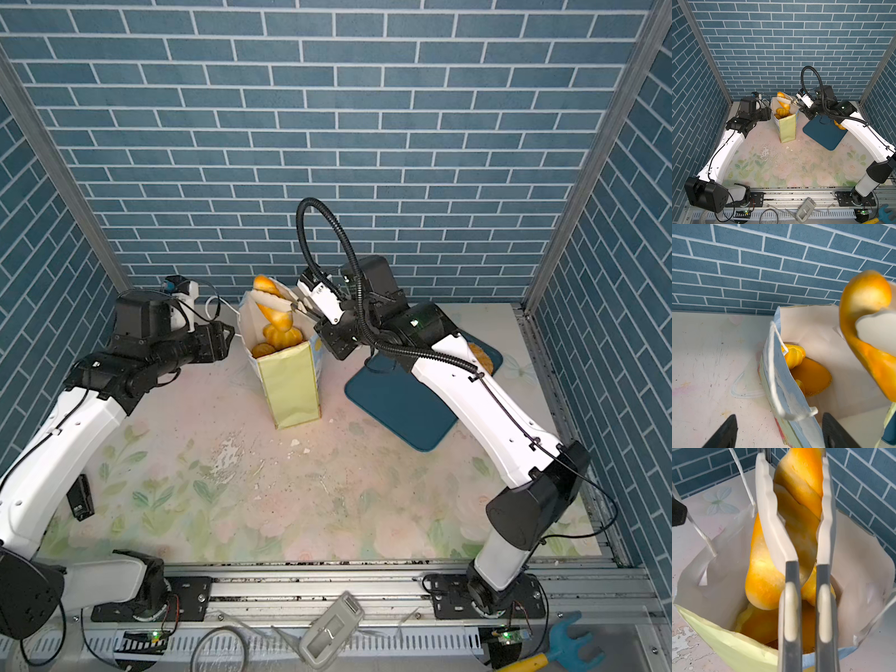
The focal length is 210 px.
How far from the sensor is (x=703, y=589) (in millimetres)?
227

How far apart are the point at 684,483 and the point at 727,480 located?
5.13 inches

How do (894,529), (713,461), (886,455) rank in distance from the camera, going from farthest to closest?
(713,461)
(894,529)
(886,455)

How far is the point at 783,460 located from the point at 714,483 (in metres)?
0.62

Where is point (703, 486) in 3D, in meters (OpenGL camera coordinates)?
(-0.243, 0.203, -0.714)

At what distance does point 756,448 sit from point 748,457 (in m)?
0.04

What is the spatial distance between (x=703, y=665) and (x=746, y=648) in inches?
11.22

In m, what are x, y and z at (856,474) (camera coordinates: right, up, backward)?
(0.170, 0.179, -0.499)

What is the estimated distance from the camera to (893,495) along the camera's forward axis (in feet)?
1.45

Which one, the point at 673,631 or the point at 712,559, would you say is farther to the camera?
the point at 673,631

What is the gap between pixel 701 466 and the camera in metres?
0.67

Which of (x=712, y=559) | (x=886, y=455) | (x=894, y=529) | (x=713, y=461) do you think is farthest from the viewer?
(x=713, y=461)

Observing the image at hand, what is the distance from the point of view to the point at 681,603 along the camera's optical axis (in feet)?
0.64

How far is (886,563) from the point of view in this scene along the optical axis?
0.740ft

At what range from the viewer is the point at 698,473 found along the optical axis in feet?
2.24

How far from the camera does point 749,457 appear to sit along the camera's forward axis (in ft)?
2.50

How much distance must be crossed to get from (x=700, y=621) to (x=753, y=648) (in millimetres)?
48

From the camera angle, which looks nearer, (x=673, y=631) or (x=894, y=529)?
(x=673, y=631)

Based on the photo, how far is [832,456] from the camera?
0.54 m

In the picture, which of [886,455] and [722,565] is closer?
[722,565]

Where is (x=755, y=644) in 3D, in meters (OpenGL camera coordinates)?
(-0.023, -0.067, -0.171)

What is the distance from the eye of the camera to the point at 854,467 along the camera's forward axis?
49.5cm
